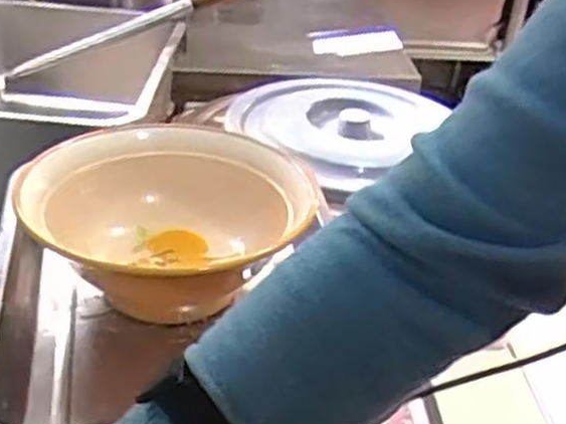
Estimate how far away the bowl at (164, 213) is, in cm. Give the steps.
Endpoints: (11, 205), (322, 205)
Actual span ≈ 23.9 cm
Span in pixels = 322 - 11 = 311 px
Focal length ≈ 790 px
Depth = focal length · actual span / span in pixels = 790 · 23.9 / 311 = 60.7 cm
